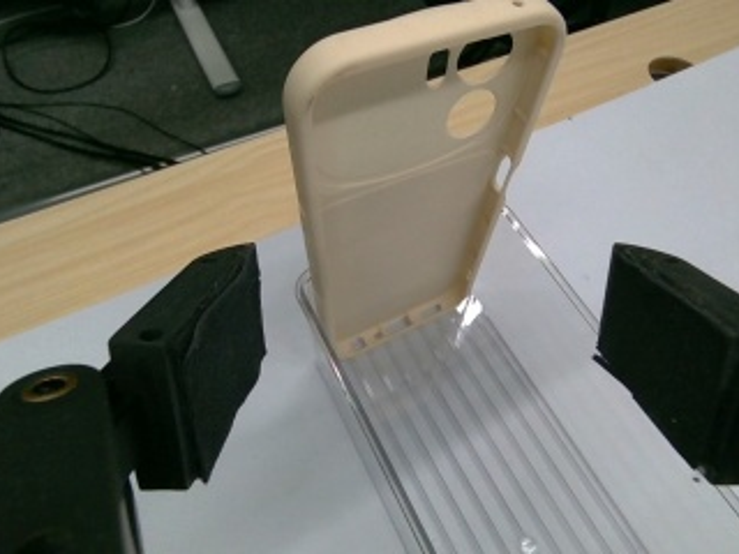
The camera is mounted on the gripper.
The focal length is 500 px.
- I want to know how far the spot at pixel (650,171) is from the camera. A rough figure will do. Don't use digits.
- Thirteen inches
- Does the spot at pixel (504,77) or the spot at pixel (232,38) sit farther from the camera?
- The spot at pixel (232,38)
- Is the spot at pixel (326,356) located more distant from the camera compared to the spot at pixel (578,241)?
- Nope
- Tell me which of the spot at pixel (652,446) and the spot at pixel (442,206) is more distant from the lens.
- The spot at pixel (652,446)
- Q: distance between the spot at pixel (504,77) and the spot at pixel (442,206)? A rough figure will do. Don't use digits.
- Two inches
